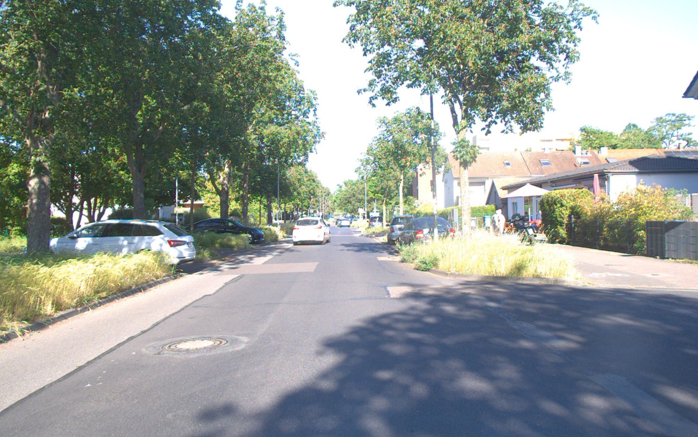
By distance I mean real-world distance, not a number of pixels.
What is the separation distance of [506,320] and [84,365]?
548 cm

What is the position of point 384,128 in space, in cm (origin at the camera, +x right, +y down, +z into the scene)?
(231, -564, 4084)

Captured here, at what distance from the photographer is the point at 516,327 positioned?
323 inches

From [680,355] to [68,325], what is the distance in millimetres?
8300

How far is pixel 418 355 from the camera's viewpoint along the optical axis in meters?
6.66

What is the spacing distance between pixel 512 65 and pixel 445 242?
20.9 feet

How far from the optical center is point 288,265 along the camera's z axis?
1961 cm

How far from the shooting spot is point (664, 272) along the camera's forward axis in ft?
47.7

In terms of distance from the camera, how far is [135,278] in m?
13.8

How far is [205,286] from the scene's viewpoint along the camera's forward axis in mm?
14195

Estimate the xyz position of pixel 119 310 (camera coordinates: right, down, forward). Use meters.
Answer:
(-4.01, 1.54, 10.96)

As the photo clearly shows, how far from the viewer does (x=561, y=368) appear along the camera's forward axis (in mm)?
6030

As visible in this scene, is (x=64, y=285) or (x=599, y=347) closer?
(x=599, y=347)

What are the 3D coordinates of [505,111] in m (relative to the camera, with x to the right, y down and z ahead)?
(4.91, -3.20, 19.50)

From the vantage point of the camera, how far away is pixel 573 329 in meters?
8.00

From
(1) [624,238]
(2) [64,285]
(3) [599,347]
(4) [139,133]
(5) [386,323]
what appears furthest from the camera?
(4) [139,133]

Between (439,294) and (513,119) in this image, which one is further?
(513,119)

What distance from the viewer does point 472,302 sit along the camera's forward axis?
10624 millimetres

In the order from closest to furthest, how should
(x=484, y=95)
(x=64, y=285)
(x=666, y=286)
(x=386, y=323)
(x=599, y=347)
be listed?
1. (x=599, y=347)
2. (x=386, y=323)
3. (x=64, y=285)
4. (x=666, y=286)
5. (x=484, y=95)

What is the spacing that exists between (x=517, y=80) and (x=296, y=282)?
983 cm

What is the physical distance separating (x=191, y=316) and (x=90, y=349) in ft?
7.63

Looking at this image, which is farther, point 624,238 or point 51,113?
point 624,238

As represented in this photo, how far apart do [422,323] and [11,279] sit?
250 inches
